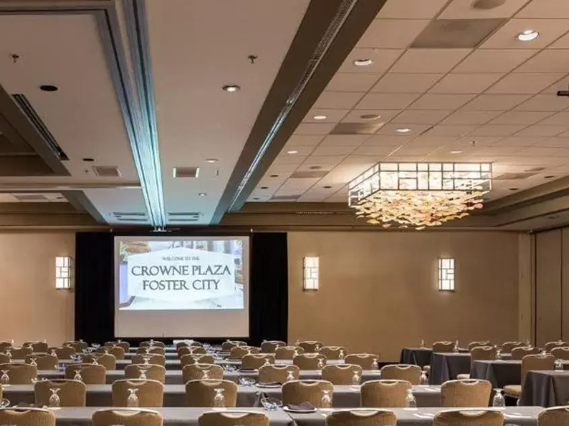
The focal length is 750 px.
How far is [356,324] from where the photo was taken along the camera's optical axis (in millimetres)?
19528

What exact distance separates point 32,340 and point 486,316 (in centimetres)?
1161

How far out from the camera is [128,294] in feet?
59.2

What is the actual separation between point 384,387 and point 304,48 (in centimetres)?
298

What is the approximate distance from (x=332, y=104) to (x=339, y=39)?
7.78 feet

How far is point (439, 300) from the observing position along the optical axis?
1984 centimetres

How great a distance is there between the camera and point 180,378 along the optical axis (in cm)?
898

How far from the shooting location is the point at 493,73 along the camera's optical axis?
822 centimetres

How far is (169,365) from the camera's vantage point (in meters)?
10.4

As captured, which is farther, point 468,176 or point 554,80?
point 468,176

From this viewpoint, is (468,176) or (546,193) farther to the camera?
(546,193)

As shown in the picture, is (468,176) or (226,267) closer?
(468,176)

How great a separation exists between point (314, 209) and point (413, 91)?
32.4 ft

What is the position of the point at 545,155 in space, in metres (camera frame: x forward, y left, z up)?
(12.82, -4.03, 0.84)

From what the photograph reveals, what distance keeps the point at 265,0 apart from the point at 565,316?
1551 cm

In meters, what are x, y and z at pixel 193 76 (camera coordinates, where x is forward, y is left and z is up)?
(7.19, 0.87, 1.26)

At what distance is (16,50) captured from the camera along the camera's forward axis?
627 cm

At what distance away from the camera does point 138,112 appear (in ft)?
27.3

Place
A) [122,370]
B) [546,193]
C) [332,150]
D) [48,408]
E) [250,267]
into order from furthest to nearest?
[250,267], [546,193], [332,150], [122,370], [48,408]

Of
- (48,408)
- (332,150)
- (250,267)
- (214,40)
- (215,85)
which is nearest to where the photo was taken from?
(48,408)

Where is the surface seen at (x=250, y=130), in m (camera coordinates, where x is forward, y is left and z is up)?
(9.42, 0.44, 0.99)

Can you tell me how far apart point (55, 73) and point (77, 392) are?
2.92 m

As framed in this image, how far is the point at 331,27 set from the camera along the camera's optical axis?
6330mm
